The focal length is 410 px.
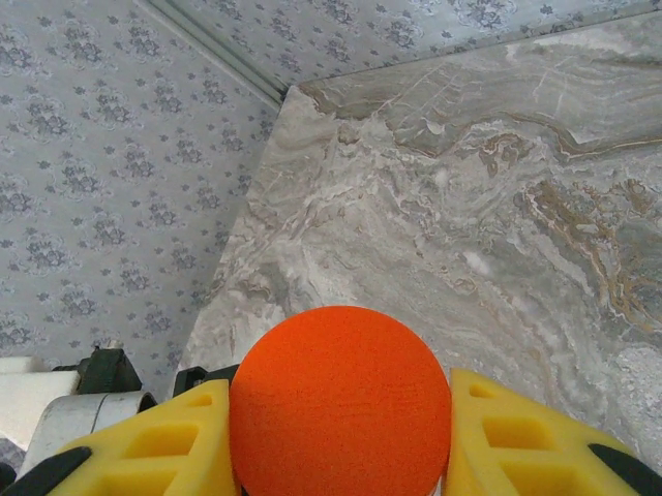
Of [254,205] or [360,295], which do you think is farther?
[254,205]

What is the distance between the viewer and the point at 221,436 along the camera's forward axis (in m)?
0.066

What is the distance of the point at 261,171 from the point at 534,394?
0.532 meters

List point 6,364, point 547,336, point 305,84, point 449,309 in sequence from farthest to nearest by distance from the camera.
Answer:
point 305,84
point 449,309
point 547,336
point 6,364

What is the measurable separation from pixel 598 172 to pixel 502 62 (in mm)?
180

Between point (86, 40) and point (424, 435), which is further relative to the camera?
point (86, 40)

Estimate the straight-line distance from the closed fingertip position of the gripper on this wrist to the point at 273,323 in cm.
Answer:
46.7

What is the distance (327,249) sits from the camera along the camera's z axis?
1.736 ft

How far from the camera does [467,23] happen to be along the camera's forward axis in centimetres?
46.8

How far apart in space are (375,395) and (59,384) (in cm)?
8.9

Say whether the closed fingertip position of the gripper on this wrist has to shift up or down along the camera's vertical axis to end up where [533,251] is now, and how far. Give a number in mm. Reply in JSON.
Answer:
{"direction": "up", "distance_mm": 33}

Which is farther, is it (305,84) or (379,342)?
(305,84)

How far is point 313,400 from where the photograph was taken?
0.076 meters

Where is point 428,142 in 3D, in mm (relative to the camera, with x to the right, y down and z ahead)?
(114, -127, 479)

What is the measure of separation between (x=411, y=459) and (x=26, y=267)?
0.650 m

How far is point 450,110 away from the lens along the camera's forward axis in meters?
0.474

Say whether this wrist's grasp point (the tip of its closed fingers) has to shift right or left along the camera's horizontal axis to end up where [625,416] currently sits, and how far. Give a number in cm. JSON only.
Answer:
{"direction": "right", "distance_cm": 20.5}

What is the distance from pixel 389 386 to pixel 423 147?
0.441 m

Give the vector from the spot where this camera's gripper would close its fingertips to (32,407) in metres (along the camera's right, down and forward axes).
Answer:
(-0.079, 0.006, 0.011)

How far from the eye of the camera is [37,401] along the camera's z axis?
10.5 centimetres

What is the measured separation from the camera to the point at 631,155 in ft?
1.094

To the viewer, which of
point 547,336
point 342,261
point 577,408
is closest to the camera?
point 577,408

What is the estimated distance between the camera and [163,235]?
26.66 inches

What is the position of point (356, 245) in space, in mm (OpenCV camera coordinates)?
(29, -4, 499)

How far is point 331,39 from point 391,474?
0.619 m

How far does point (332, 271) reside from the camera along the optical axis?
0.509 m

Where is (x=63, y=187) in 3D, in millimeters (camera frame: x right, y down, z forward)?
(-382, -87, 568)
